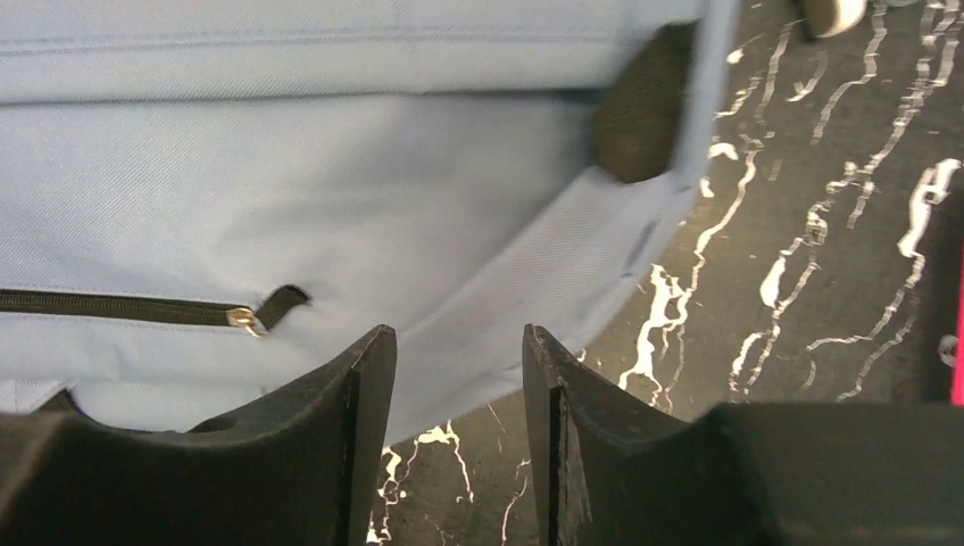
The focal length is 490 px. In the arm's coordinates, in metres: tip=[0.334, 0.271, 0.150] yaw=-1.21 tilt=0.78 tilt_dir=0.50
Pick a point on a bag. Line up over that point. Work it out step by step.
Bag: at (299, 173)
Where the gripper would land: (481, 304)
Offset right in the image ≈ -0.077 m
Offset up in the image ≈ 0.056 m
Image right, in the arm's axes = (cos(yaw), sin(yaw)) = (cos(-1.21), sin(-1.21)) = (0.353, -0.936)
Image up, in the arm's axes = (-sin(yaw), cos(yaw)) = (0.936, 0.353)
Move = offset right * image right + offset up * image up = -0.077 * (0.353, -0.936) + 0.056 * (0.936, 0.353) = (0.025, 0.092) m
Target = tip + move = (0.334, 0.271) + (0.025, 0.092) = (0.359, 0.363) m
Distance to move = sqrt(0.025^2 + 0.092^2) = 0.095 m
Already lined up (within 0.02 m)? 0.095 >= 0.02, so no
